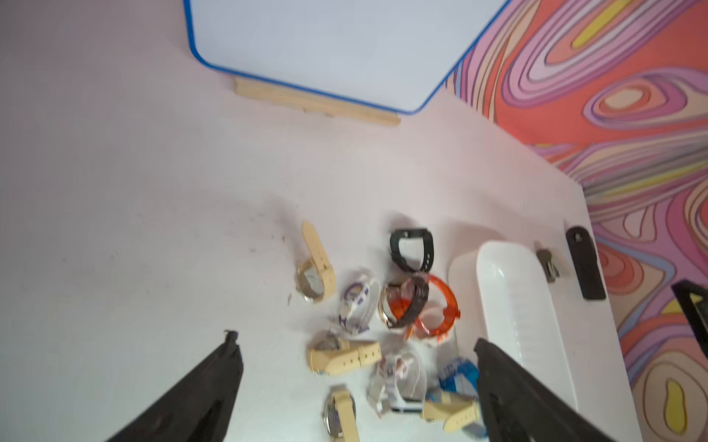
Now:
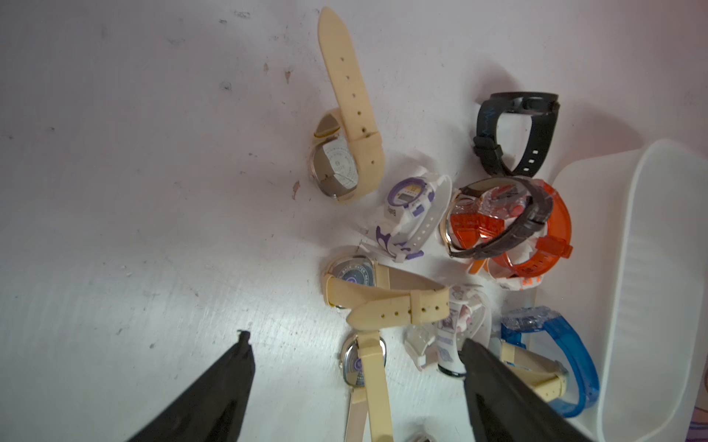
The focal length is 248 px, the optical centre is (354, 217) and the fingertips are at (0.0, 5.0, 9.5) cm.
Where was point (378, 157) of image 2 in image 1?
[332, 278]
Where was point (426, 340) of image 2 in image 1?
[380, 389]
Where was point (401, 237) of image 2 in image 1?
[355, 320]
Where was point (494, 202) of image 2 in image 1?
[407, 290]
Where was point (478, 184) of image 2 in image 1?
[395, 280]
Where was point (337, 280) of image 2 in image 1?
[317, 351]
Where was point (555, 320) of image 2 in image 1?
[464, 363]
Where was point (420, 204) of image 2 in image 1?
[361, 298]
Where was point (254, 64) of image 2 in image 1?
[266, 236]
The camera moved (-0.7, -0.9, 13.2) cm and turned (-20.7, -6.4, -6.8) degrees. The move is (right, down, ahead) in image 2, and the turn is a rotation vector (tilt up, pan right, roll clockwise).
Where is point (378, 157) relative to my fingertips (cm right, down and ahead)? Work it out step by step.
Same point in image 1: (332, 278)
Lens distortion: small, but non-square pixels can throw off triangulation
Estimated depth ≈ 11.6 cm
Right of the camera ≈ 1.1 cm
Down from the camera ≈ -2.6 cm
Offset = (right, down, depth) - fingertips = (1.1, -2.6, 11.6) - (0.0, 5.0, 9.5) = (1.1, -7.6, 2.1) cm
Between the fingers? no
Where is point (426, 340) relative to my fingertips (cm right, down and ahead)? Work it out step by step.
Same point in image 1: (380, 389)
Lens distortion: small, but non-square pixels can throw off triangulation
Estimated depth ≈ 17.8 cm
Right of the camera ≈ 5.2 cm
Down from the camera ≈ 8.3 cm
Offset = (right, down, depth) - fingertips = (5.2, 8.3, 17.8) - (0.0, 5.0, 9.5) = (5.2, 3.3, 8.3) cm
Between the fingers? no
